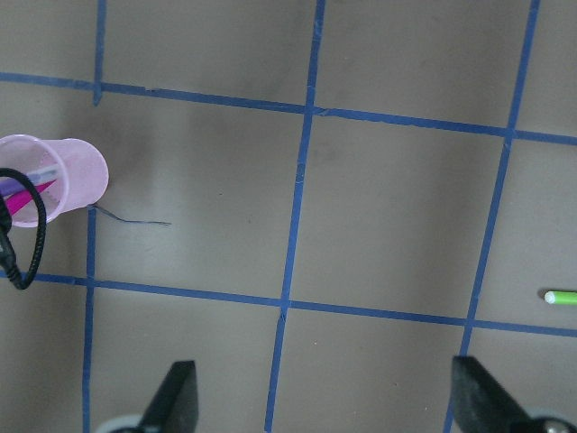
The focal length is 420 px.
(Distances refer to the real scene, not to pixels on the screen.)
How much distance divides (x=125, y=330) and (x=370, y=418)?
0.344 meters

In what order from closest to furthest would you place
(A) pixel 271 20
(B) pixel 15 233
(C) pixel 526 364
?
(A) pixel 271 20, (B) pixel 15 233, (C) pixel 526 364

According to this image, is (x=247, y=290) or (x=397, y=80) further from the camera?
(x=247, y=290)

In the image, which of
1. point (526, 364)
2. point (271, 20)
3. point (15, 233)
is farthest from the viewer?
point (526, 364)

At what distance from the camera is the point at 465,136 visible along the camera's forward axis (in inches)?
19.41

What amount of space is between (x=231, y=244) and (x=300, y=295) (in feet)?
0.357

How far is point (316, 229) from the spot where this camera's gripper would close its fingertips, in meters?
0.357

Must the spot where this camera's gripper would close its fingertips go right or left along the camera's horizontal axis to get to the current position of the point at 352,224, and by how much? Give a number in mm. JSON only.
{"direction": "right", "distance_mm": 62}

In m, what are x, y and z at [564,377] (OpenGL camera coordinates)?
(0.361, -0.218, -0.551)

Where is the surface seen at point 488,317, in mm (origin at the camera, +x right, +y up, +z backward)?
(250, -134, -535)

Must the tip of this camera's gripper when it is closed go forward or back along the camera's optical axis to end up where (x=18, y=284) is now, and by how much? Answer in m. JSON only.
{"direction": "forward", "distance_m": 0.192}

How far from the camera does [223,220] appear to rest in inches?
20.12

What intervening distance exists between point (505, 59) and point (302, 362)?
442 mm

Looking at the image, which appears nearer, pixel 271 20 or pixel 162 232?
pixel 271 20

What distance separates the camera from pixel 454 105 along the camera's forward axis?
48.6cm

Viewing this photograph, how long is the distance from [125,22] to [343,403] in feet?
1.778

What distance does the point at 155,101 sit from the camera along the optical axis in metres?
0.485

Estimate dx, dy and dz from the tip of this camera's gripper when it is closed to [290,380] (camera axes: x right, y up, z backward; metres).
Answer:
(-0.015, -0.160, -0.391)

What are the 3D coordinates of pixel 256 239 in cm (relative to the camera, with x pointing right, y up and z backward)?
(-4.6, -3.2, -51.6)

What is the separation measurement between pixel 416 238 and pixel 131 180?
35.5cm

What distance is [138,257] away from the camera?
0.519m

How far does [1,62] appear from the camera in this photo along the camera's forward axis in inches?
18.75

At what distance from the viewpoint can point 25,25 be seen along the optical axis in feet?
1.539

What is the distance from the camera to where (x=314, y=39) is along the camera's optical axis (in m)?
0.473

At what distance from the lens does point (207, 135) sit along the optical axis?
49.2cm

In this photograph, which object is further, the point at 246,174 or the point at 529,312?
the point at 529,312

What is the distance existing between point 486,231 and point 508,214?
33 mm
